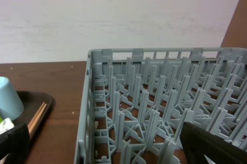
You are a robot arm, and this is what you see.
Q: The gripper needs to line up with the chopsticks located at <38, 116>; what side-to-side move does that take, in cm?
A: It comes to 14.6 centimetres left.
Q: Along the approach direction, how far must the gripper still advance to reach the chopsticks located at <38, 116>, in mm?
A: 186 millimetres along the approach axis.
